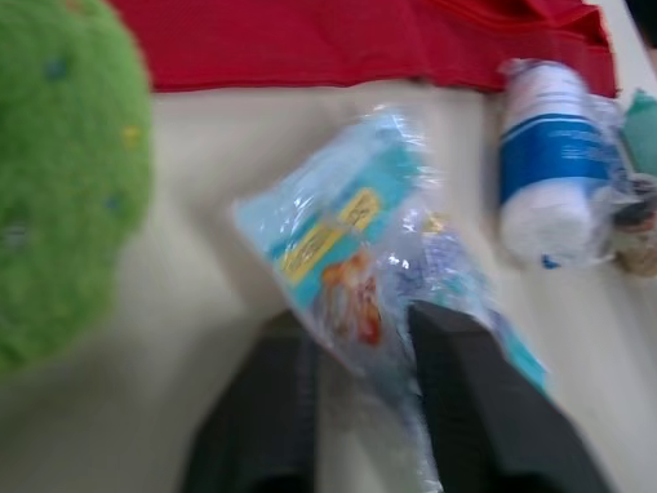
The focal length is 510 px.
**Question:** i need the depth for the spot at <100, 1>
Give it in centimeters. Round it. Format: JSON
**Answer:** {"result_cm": 7}

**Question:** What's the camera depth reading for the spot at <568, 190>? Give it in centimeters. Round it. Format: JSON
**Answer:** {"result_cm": 17}

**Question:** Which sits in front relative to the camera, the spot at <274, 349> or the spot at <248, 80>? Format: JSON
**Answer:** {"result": "spot at <274, 349>"}

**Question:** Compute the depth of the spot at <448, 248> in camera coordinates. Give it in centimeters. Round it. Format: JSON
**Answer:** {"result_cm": 12}

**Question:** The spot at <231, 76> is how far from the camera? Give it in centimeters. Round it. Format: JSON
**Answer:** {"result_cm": 10}

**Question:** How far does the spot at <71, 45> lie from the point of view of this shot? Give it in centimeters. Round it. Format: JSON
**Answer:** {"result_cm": 6}

